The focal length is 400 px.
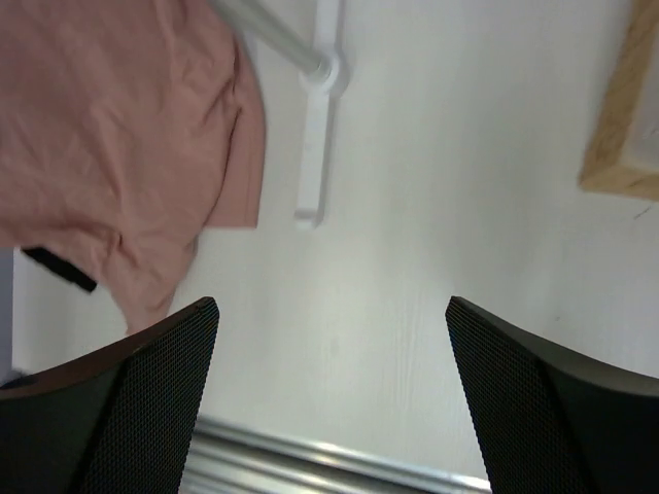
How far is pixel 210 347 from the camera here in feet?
0.465

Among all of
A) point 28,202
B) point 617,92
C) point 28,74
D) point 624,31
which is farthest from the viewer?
point 28,202

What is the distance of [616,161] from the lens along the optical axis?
28.2cm

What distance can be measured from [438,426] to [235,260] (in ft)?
1.067

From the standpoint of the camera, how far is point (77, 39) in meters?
0.439

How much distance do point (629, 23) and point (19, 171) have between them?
2.215 feet

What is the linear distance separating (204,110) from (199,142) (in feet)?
0.136

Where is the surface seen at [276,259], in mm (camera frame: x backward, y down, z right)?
(-523, 11, -74)

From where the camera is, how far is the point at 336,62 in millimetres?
459

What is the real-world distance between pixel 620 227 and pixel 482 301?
0.487ft

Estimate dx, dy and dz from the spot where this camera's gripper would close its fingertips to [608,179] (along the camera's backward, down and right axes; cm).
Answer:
(-18.8, -8.0, 23.4)

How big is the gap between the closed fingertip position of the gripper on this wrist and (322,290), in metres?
0.353

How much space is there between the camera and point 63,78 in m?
0.458

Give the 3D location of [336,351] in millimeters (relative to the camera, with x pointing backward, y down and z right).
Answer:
(-496, 123, 3)

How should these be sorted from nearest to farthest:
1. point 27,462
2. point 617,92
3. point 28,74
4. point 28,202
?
point 27,462 → point 617,92 → point 28,74 → point 28,202

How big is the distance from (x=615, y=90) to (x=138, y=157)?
21.43 inches

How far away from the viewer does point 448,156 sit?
443 mm

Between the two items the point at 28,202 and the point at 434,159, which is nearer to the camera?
the point at 434,159

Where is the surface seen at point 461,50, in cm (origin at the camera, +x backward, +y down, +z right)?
(-43.5, -21.8, 13.9)

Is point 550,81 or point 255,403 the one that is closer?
point 550,81

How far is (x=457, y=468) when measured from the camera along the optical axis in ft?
1.470

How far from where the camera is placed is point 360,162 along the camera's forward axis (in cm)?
47.9

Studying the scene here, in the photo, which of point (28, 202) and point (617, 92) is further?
point (28, 202)

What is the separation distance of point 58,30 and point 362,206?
0.379 m

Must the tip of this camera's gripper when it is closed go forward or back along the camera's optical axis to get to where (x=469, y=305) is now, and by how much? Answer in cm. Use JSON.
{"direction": "back", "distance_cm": 2.1}

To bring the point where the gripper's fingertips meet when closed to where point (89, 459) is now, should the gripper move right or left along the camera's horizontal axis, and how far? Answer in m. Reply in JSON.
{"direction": "left", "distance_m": 0.042}

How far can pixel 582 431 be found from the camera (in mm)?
67
